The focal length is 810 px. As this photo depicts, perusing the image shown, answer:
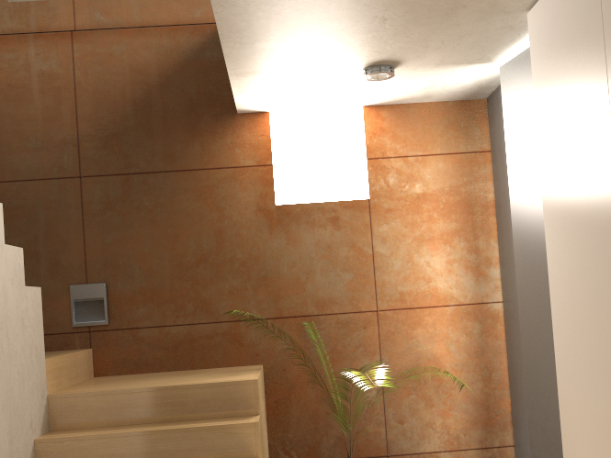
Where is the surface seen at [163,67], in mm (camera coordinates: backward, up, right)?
(-5244, 1021, -901)

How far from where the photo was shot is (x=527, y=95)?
4.16 m

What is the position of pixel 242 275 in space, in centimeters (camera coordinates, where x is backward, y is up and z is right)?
(-513, -30, -40)

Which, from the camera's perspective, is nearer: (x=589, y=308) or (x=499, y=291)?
(x=589, y=308)

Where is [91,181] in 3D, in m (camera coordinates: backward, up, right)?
(-5.16, 0.30, -1.34)

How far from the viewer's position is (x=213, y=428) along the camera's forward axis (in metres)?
3.82

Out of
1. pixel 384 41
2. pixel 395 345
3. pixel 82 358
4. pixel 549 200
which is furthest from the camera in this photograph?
pixel 395 345

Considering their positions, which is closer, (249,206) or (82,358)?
(82,358)

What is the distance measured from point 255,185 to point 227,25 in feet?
5.55

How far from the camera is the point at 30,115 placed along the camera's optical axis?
519 centimetres

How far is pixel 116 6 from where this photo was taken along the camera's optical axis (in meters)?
5.37

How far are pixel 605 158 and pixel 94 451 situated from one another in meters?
2.59

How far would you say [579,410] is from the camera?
10.7 ft

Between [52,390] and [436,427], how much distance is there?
2352mm

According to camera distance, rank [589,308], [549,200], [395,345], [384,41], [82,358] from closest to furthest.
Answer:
[589,308]
[549,200]
[384,41]
[82,358]
[395,345]

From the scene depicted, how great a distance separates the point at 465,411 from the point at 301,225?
157cm

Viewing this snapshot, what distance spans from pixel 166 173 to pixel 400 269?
1595 millimetres

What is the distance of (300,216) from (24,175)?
1747mm

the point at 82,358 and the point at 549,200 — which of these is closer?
the point at 549,200

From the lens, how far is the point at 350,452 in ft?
15.5

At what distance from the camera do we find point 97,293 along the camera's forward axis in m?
5.08

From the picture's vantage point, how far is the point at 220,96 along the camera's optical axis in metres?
5.24

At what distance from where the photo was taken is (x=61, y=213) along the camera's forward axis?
5140 millimetres
